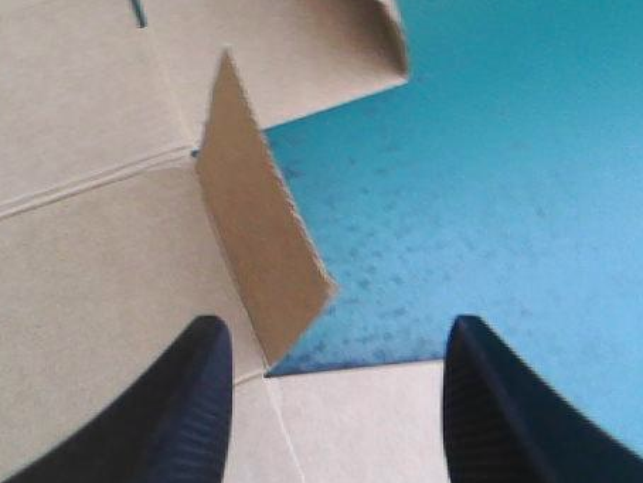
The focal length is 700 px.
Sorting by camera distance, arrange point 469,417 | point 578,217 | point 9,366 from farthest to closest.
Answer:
point 578,217 → point 9,366 → point 469,417

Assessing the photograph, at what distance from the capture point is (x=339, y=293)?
29.9cm

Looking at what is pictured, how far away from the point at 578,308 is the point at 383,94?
0.129 m

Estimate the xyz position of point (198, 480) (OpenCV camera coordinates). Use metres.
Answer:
(-0.017, 0.033, 0.100)

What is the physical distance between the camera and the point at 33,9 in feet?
0.964

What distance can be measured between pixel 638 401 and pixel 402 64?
7.13 inches

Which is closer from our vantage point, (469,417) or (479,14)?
(469,417)

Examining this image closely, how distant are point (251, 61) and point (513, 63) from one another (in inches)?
4.90

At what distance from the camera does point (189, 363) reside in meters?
0.101

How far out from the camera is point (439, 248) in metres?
0.308

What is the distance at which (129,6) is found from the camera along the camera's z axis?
0.988 ft

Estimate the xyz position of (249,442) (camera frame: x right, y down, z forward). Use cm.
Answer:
(-2.8, 7.9, 28.4)

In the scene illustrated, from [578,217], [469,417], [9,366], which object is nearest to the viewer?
[469,417]

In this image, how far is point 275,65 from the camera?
0.308 metres

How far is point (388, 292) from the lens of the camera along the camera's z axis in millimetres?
303

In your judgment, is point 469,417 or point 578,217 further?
point 578,217

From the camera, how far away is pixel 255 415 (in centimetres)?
28.6

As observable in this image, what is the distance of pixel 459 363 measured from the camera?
108 millimetres

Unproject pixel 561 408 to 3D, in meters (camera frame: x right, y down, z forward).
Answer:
(0.030, 0.021, 0.090)

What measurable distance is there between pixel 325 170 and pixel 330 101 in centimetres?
3.2

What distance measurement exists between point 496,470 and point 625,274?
257mm

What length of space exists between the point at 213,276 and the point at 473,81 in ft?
0.492
